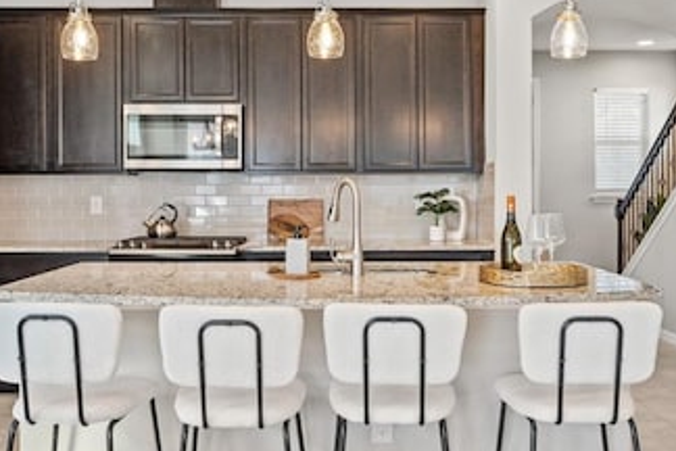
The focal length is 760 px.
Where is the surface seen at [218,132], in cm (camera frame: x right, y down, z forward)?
(-81, -63, 518)

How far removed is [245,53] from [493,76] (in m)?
1.69

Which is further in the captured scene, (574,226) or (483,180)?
(574,226)

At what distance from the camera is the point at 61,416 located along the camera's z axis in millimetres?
2437

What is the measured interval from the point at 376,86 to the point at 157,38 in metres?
1.55

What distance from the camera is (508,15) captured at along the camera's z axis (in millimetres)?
4787

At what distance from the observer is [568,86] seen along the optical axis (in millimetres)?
8306

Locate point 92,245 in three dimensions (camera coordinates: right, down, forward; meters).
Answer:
(-1.72, 0.14, 5.39)

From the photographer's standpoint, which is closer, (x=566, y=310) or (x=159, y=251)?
(x=566, y=310)

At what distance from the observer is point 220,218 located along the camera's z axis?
18.3 feet

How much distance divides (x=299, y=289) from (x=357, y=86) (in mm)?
2897

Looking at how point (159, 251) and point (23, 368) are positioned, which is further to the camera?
point (159, 251)

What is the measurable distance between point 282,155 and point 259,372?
3.10m

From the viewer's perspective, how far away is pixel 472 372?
290 centimetres

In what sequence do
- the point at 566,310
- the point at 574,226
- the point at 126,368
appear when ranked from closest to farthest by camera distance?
the point at 566,310, the point at 126,368, the point at 574,226

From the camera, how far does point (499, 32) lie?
4.80m

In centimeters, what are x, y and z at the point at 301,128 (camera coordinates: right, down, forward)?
(-25, -67, 527)

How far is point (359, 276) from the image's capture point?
288 centimetres

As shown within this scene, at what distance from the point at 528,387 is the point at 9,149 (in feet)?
13.4

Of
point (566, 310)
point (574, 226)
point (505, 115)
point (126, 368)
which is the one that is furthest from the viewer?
point (574, 226)

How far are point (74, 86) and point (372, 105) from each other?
6.76 feet

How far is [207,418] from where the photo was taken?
2.38 metres

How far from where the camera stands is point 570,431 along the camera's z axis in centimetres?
290
